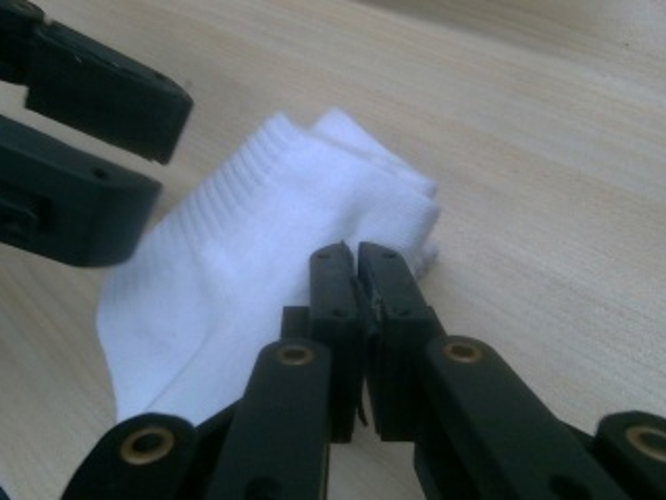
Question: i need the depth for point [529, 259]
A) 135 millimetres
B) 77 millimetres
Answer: A

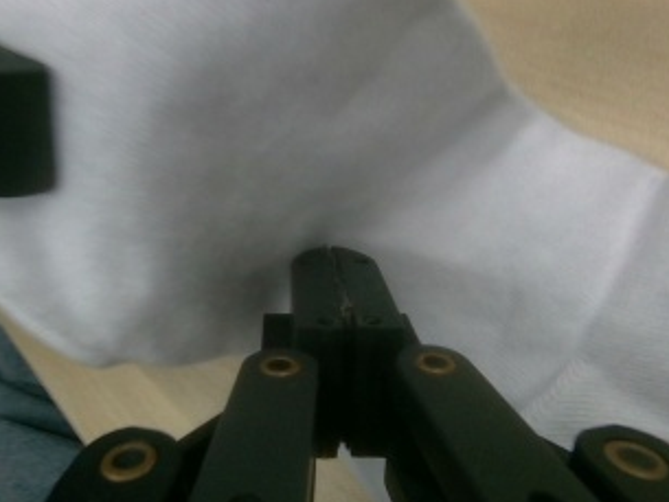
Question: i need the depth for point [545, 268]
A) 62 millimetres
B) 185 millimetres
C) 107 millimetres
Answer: C

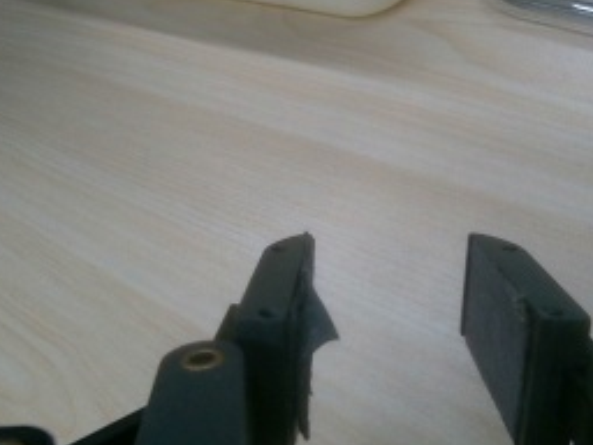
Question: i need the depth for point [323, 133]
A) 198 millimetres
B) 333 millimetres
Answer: A

